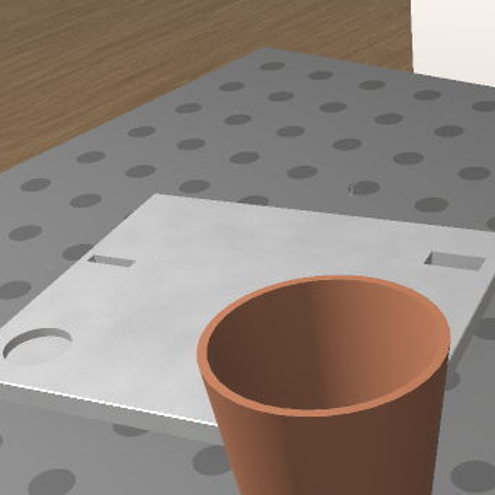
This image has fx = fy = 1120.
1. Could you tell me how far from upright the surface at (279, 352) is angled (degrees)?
8
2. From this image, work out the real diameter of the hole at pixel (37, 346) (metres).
0.03
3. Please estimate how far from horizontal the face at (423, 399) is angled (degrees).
83
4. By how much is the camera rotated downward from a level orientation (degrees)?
28
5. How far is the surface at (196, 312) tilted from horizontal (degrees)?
0
